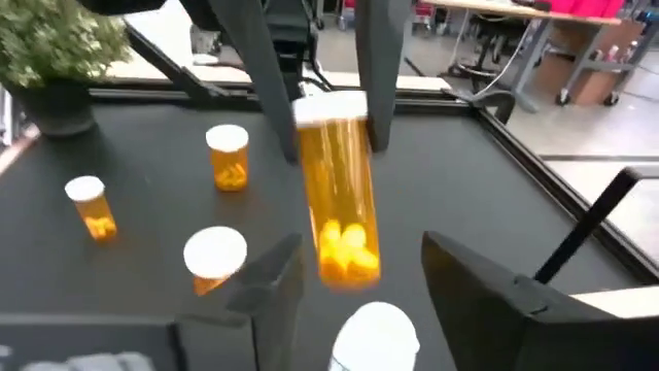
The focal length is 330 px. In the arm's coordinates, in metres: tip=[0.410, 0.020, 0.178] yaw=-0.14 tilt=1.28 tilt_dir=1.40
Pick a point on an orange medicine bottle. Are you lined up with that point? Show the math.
Orange medicine bottle: pixel (340, 206)
Where the gripper would land, going straight down: (361, 251)
Offset right in the picture ≈ -0.008 m
Offset up in the picture ≈ 0.010 m
Picture right, in the arm's axes = (cos(yaw), sin(yaw)) = (cos(-0.14), sin(-0.14)) = (0.990, -0.140)
Picture up, in the arm's axes = (-sin(yaw), cos(yaw)) = (0.140, 0.990)
Move = offset right · picture right + offset up · picture up = -0.008 · (0.990, -0.140) + 0.010 · (0.140, 0.990) = (-0.007, 0.011) m
Goal = tip + move = (0.410, 0.020) + (-0.007, 0.011) = (0.403, 0.031) m
Distance to move = √((-0.007)² + 0.011²) = 0.013 m
Lined up (within 0.02 m)? 0.013 < 0.02, so yes
